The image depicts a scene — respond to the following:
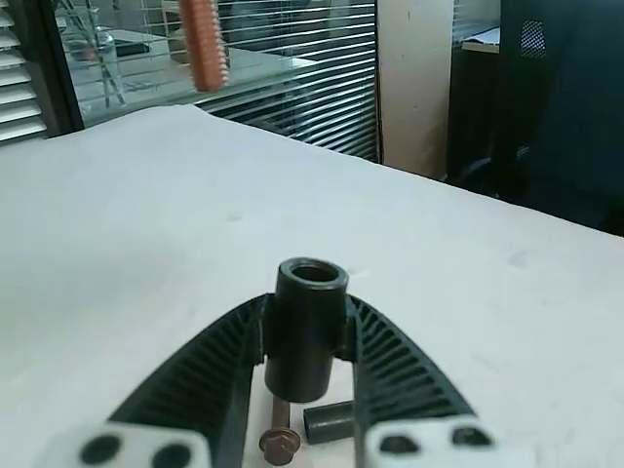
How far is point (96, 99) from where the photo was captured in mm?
787

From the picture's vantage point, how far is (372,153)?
1688mm

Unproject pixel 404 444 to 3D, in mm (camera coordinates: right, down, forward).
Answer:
(14, 36, 77)

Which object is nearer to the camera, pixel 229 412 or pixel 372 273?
pixel 229 412

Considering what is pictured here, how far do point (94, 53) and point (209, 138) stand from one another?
1.038ft

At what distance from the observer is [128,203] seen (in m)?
0.492

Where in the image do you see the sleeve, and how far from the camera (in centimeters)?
(311, 331), 13.5 centimeters

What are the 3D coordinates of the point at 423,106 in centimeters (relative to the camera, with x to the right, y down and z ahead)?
(43.1, -53.7, 184.9)

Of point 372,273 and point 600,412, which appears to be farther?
point 372,273

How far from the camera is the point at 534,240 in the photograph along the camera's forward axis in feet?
1.441

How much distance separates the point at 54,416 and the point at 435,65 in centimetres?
185.6

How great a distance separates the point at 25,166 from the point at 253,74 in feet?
2.198

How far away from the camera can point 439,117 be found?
6.553ft

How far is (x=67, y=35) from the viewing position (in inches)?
28.68

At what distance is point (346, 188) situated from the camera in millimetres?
531

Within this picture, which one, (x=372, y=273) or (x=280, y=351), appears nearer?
(x=280, y=351)

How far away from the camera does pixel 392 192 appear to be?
52.3cm

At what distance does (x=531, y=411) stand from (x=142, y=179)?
480mm
